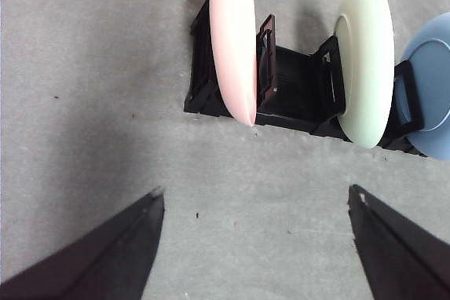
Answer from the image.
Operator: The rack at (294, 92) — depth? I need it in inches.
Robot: 18.9 inches, roughly.
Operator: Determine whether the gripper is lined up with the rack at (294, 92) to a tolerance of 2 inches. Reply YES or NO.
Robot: NO
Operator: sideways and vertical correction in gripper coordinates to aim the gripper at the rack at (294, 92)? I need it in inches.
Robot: It's 1.9 inches right and 2.8 inches down in the gripper's frame.
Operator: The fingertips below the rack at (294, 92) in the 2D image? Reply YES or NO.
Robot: YES.
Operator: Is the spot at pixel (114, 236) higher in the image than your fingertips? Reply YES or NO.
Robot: NO.
